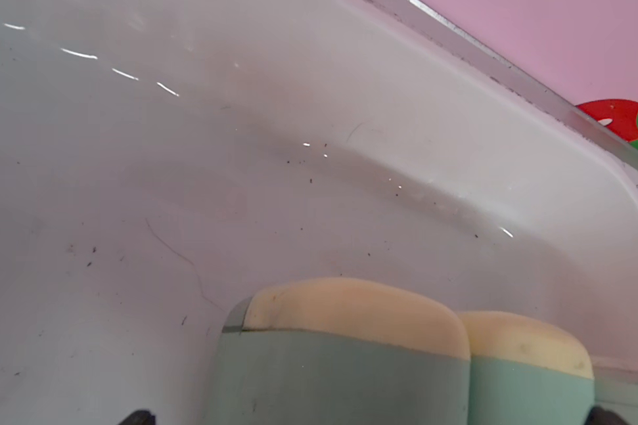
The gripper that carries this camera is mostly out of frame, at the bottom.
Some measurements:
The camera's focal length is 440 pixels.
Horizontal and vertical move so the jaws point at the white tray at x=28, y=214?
left by 114 millimetres / up by 12 millimetres
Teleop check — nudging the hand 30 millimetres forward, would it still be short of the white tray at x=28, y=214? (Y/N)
Y
